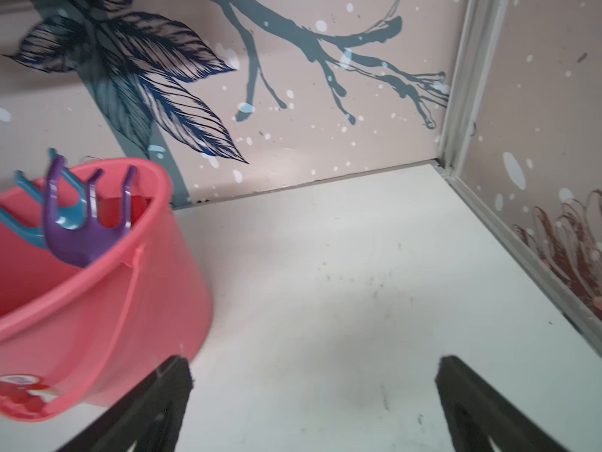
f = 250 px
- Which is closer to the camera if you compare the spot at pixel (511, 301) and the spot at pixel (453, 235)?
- the spot at pixel (511, 301)
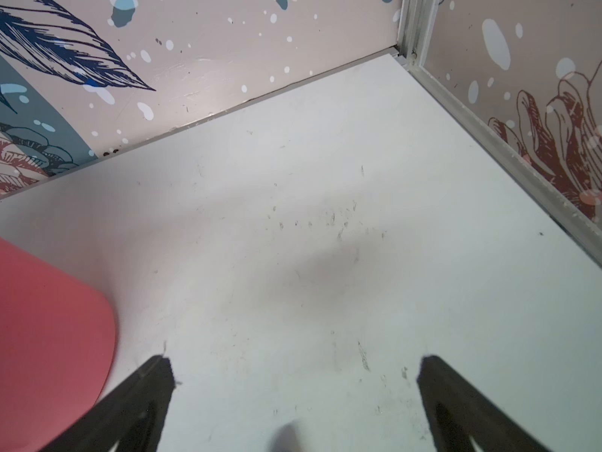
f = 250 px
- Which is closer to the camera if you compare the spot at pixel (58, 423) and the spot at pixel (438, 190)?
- the spot at pixel (58, 423)
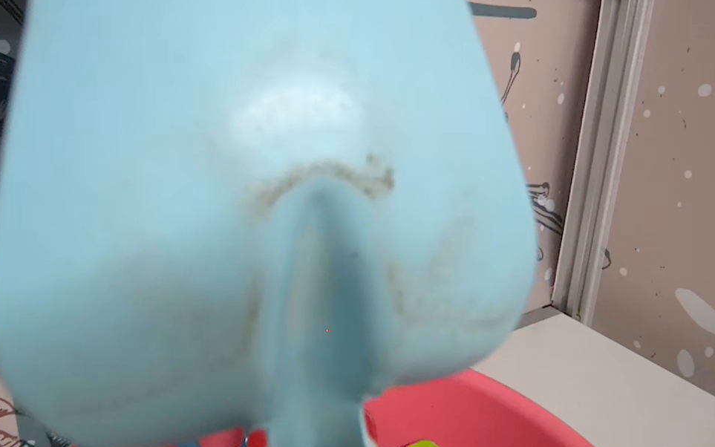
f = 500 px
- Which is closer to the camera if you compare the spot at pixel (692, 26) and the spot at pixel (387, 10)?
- the spot at pixel (387, 10)
